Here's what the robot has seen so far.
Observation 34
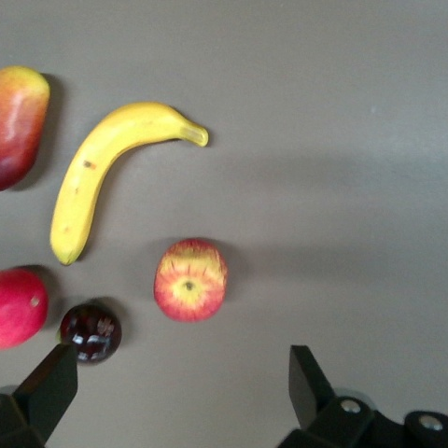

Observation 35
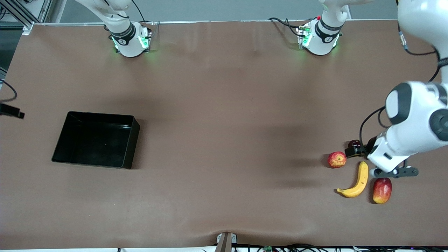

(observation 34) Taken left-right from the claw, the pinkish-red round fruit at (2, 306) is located 0.174 meters left.
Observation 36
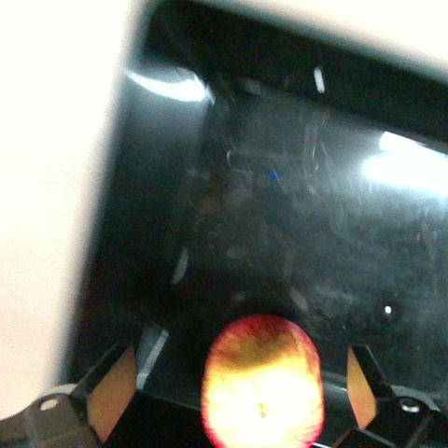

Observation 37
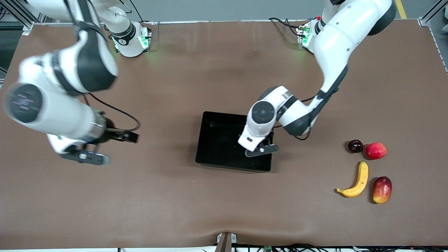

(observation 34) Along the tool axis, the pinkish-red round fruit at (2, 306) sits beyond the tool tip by 0.159 meters.
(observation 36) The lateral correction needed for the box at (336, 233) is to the right.
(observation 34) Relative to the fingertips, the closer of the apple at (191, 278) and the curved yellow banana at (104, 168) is the apple.
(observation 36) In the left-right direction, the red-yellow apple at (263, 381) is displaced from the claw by 0.010 meters right.
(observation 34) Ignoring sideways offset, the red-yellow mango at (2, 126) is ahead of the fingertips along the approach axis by 0.154 meters.
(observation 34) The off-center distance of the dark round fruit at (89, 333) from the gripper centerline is 0.100 meters left.
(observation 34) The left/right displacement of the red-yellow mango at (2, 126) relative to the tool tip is 0.163 meters left.
